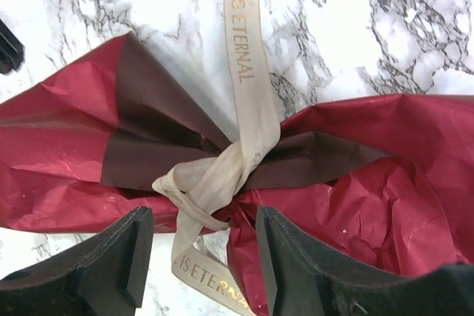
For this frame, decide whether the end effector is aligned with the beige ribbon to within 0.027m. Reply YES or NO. YES.
